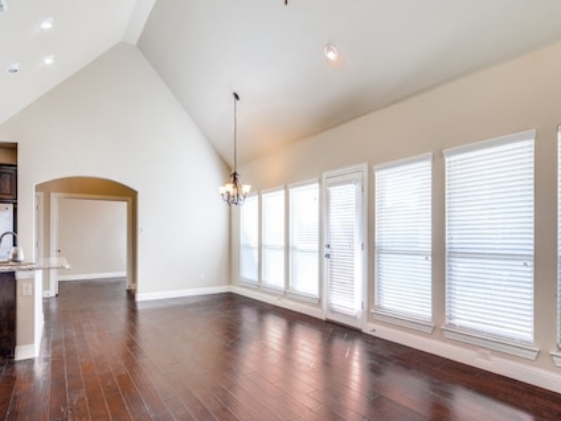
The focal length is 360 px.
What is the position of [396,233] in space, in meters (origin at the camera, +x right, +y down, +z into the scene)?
(1.47, 0.31, 4.33)

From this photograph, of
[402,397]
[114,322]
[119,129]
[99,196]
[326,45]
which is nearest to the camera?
[402,397]

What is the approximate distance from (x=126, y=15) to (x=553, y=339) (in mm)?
6840

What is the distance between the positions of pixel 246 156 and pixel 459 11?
5089 mm

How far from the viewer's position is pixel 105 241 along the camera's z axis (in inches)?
459

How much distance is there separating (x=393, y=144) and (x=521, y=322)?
243 cm

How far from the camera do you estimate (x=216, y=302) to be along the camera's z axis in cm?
702

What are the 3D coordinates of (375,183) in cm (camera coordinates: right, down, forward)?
(127, -34, 465)

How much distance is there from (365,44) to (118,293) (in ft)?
24.6

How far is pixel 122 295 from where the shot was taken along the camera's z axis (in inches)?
319

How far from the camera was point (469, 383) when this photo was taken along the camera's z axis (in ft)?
9.64

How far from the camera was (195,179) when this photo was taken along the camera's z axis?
798 centimetres

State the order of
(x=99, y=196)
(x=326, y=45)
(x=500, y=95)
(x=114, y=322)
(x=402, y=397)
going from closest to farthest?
(x=402, y=397)
(x=500, y=95)
(x=326, y=45)
(x=114, y=322)
(x=99, y=196)

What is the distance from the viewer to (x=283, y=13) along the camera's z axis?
4.33 meters

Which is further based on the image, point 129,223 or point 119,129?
point 129,223

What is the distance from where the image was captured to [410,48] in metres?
3.72

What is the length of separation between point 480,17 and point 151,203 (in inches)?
250

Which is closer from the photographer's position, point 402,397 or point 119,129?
point 402,397

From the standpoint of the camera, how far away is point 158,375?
3390 millimetres

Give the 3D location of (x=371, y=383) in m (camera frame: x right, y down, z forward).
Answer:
(0.83, 1.57, 3.02)

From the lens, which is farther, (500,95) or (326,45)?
(326,45)

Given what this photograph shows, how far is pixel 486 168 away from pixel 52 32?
5032mm

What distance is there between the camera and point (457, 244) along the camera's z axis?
360cm
